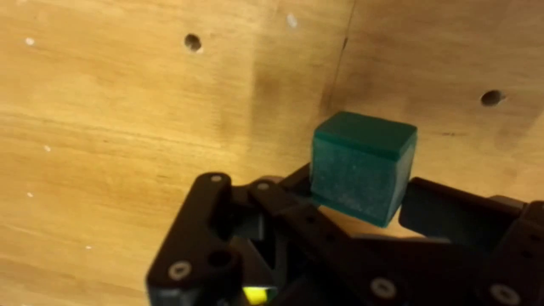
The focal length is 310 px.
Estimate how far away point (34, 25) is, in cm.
16.6
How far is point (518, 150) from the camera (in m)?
0.179
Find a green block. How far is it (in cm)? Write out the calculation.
Position in the image: (363, 145)
Edges: (311, 158), (409, 178)
Apparent size = √((409 - 311)² + (178 - 158)²) = 100 px
Real size ≈ 4.2 cm
Depth = focal length · real size / apparent size = 310 · 4.2 / 100 = 13.0 cm
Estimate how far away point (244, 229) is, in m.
0.124
